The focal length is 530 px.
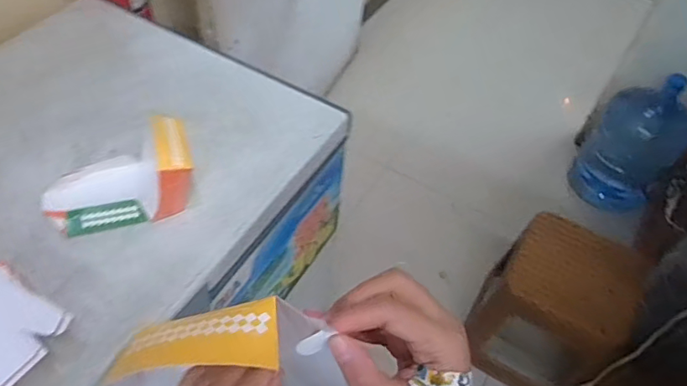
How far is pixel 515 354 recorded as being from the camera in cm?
145.5

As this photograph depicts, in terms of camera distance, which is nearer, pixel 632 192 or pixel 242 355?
pixel 242 355

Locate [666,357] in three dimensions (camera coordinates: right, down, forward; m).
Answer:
(0.738, 0.378, 1.237)

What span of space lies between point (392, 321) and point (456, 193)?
1708 mm

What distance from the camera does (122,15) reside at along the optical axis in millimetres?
976

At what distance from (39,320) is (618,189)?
1.749m

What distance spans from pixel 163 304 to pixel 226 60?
18.41 inches

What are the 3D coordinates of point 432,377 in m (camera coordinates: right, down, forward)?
(0.046, 0.097, 0.279)

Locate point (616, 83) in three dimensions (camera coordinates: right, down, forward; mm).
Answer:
(1090, -439, 2176)

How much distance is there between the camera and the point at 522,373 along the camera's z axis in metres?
1.437

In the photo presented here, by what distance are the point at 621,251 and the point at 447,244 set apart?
2.135 ft

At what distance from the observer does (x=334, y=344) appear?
0.896ft

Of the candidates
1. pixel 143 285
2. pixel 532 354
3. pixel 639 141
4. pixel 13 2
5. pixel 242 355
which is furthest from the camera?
pixel 639 141

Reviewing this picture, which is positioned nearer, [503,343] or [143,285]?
[143,285]

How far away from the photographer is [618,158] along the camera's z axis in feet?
5.711

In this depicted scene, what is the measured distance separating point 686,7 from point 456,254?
1120mm

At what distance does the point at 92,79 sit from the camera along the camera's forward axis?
2.936 feet

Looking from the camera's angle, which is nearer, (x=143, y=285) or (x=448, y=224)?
(x=143, y=285)

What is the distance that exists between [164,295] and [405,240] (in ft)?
4.224

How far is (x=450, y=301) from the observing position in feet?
6.034

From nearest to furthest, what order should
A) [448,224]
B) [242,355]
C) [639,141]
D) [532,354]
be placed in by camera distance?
[242,355]
[532,354]
[639,141]
[448,224]

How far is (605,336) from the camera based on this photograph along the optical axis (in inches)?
48.22

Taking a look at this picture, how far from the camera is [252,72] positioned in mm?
931
